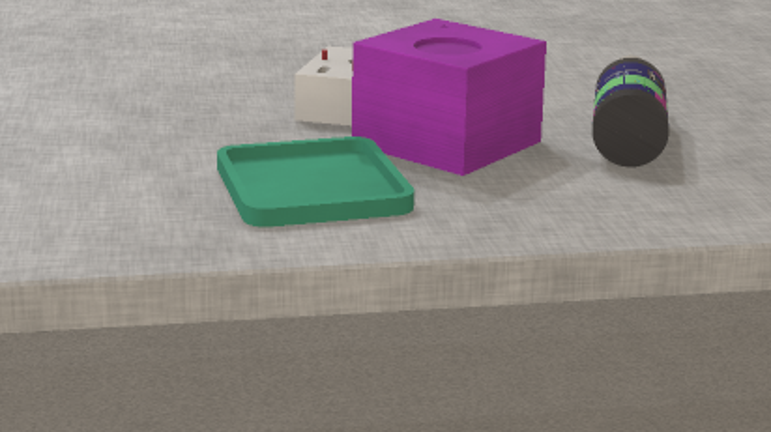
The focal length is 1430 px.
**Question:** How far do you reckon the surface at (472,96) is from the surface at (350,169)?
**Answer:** 8.9 centimetres

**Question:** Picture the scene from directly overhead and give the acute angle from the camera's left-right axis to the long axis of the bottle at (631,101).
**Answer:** 81 degrees

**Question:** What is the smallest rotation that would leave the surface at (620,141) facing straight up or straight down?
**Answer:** 90 degrees

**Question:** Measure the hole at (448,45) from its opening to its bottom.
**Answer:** 0.4 centimetres

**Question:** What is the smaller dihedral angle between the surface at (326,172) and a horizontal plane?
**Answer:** 0 degrees

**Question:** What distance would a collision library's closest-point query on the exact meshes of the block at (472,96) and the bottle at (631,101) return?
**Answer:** 3.4 centimetres

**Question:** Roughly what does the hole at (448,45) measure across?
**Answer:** 4.5 centimetres

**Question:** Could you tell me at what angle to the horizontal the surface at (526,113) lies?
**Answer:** 90 degrees

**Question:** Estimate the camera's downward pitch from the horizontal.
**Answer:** 22 degrees

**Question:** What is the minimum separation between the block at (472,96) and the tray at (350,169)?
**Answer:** 0.9 centimetres

